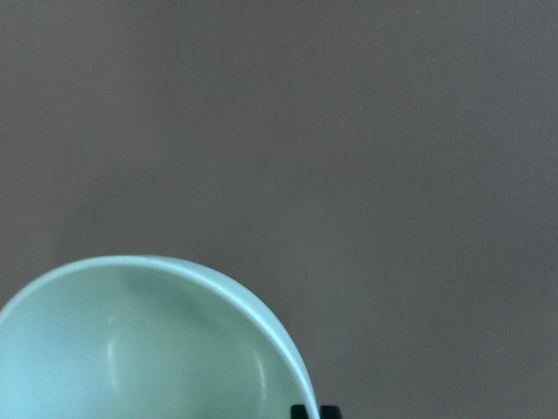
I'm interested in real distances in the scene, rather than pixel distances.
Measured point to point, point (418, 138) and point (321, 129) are 43 mm apart.
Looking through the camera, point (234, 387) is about 187 mm away.
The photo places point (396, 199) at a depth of 179 mm.
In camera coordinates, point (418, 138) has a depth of 174 mm.
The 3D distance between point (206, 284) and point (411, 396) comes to 108 mm.
